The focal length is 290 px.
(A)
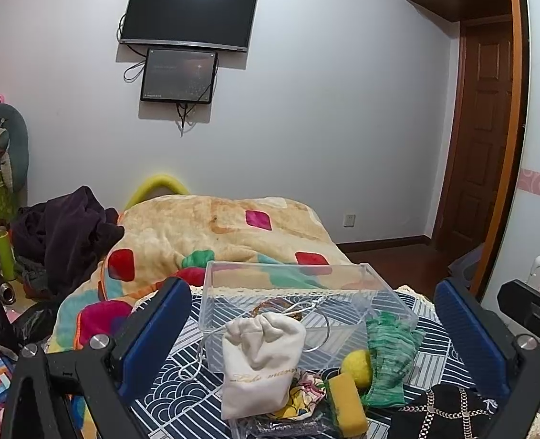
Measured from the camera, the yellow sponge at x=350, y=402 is 0.24 m away.
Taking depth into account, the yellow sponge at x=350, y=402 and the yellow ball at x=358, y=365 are 0.06 m apart.
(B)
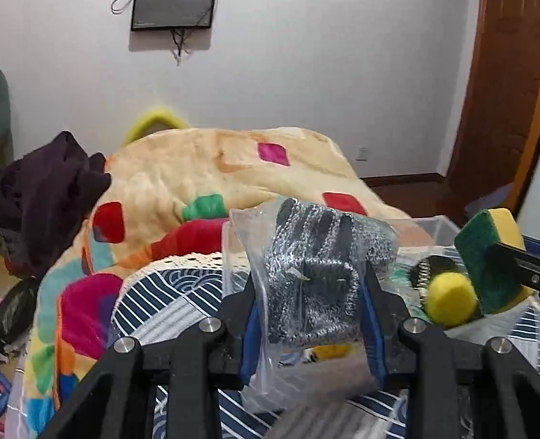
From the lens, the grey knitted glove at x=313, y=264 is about 0.11 m away.
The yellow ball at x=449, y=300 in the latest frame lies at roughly 0.20 m from the camera.
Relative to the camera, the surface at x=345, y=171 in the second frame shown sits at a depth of 0.83 m.
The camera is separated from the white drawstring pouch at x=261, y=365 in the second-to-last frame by 0.24 m.
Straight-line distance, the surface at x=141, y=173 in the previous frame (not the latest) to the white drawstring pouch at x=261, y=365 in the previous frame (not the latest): 1.54 m.
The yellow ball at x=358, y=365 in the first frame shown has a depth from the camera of 0.29 m.
